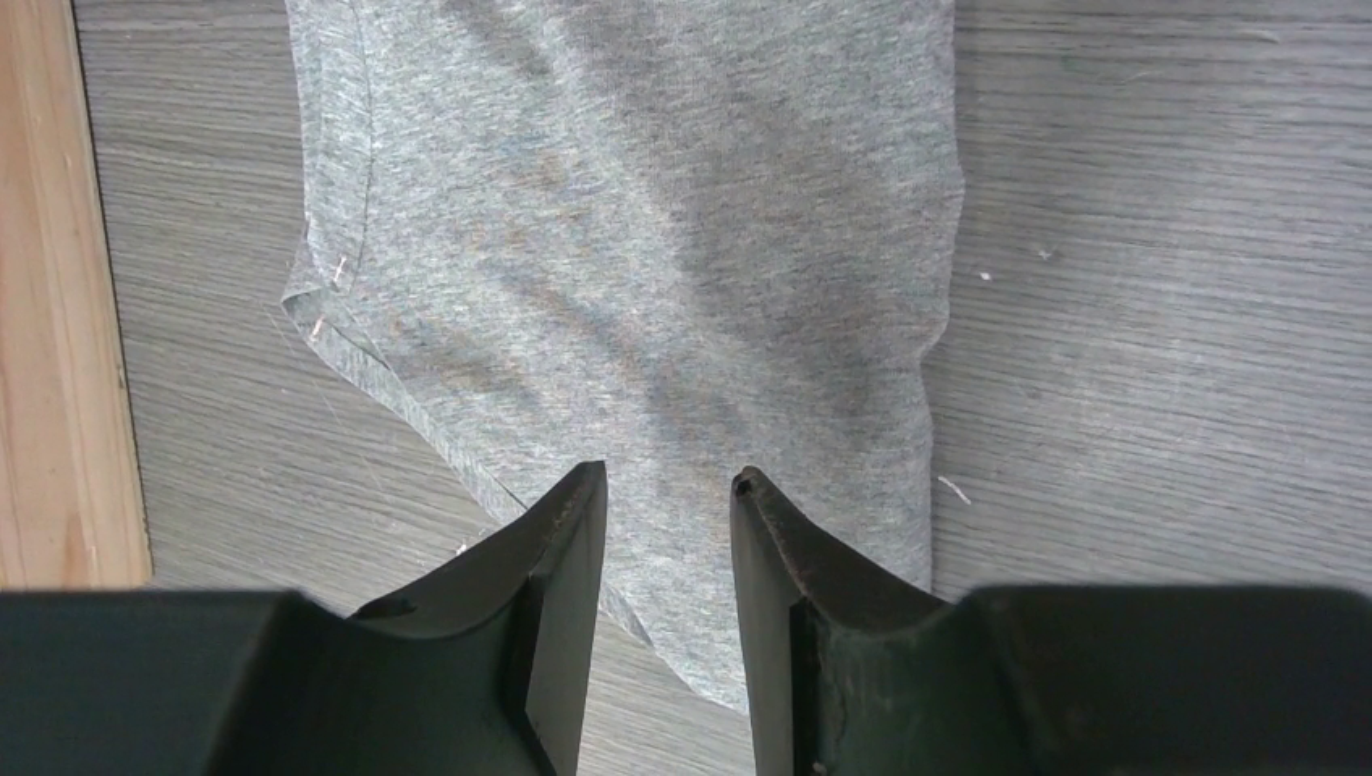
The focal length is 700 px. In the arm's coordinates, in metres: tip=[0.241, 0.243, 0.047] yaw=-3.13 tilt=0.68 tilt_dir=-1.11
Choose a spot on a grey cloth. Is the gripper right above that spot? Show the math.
Grey cloth: at (636, 185)
Spot straight below the gripper: (712, 431)
Offset right in the image ≈ -0.019 m
Offset up in the image ≈ 0.061 m
Image right, in the arm's axes = (cos(yaw), sin(yaw)) = (cos(-3.13), sin(-3.13)) = (-1.000, -0.012)
Image up, in the arm's axes = (-sin(yaw), cos(yaw)) = (0.012, -1.000)
Move = offset right × image right + offset up × image up = -0.019 × (-1.000, -0.012) + 0.061 × (0.012, -1.000) = (0.020, -0.061) m
Goal = tip + move = (0.241, 0.243) + (0.020, -0.061) = (0.261, 0.182) m
Length of the move = √(0.020² + (-0.061)²) = 0.064 m
Lined up (within 0.02 m)? 0.064 ≥ 0.02, so no
